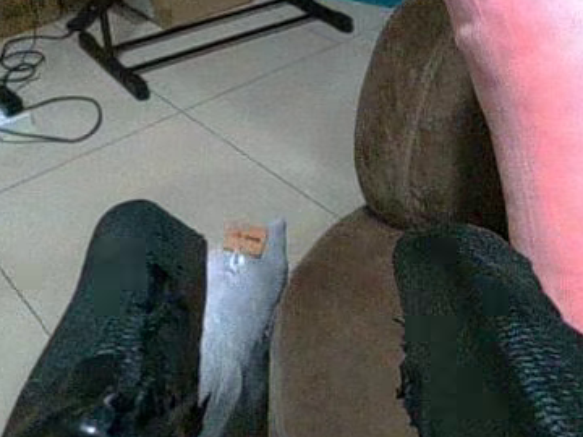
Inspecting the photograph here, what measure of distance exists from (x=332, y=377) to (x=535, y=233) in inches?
7.79

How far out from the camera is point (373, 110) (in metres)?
0.630

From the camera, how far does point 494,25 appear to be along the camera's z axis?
45.2cm

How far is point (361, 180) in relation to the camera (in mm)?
691

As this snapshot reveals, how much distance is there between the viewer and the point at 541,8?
0.441 meters

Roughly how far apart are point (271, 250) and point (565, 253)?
0.306 m

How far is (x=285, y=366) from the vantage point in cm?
58.0

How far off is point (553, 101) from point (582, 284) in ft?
0.417

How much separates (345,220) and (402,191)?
0.098 metres

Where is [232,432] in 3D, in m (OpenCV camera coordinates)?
(-0.055, 0.199, 0.620)

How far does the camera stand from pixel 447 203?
637 millimetres

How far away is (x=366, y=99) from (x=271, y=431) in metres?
0.317

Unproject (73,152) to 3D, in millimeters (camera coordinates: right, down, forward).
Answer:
(-469, -141, 1391)

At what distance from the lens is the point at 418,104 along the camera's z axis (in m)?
0.597

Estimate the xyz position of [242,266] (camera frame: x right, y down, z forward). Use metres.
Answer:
(-0.049, 0.048, 0.663)

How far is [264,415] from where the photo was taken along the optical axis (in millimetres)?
659

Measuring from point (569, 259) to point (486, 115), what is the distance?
4.71 inches

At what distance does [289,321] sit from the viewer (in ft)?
2.034
